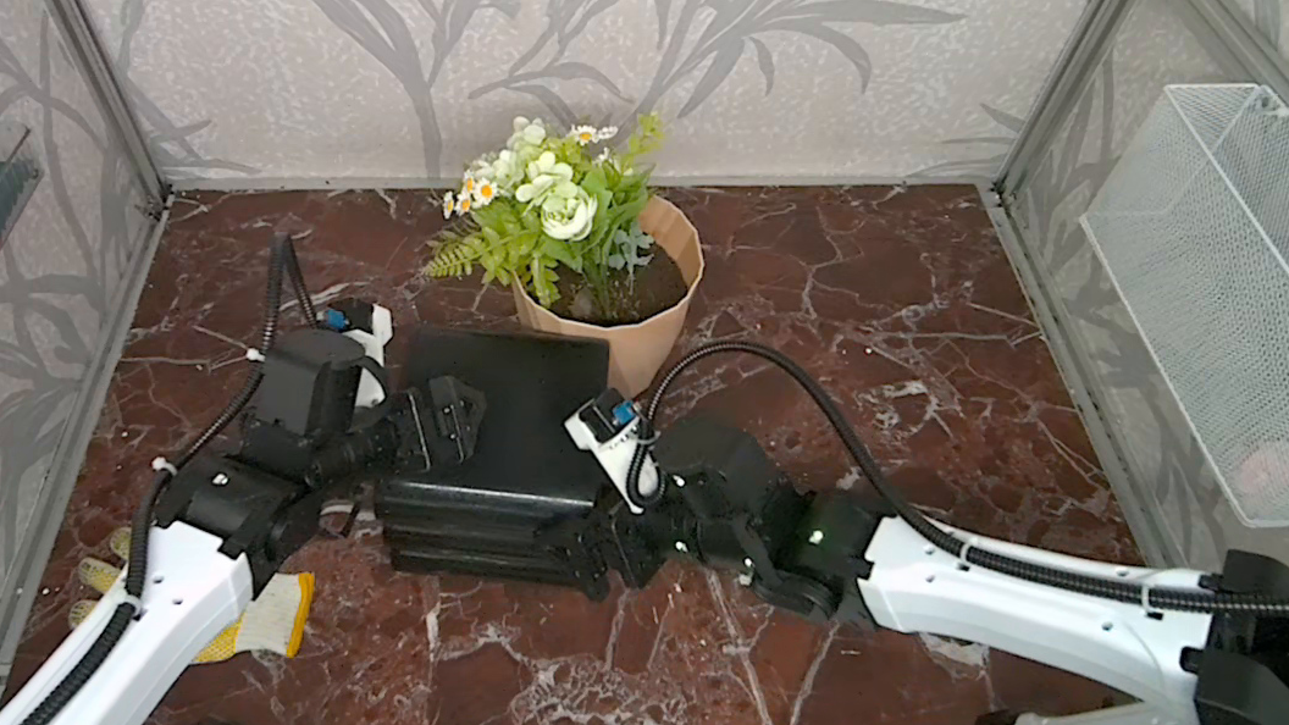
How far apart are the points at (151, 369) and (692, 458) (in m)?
0.71
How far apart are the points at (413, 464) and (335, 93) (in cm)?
62.0
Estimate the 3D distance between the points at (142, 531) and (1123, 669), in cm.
54.0
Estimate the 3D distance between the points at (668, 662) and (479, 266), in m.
0.41
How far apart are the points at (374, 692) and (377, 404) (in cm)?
33.6
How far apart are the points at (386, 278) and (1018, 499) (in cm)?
75.6
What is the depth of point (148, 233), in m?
1.24
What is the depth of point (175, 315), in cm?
109.3
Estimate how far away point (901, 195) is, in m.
1.22
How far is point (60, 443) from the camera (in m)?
1.04
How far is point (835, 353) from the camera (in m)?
1.06
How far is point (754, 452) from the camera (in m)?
0.61
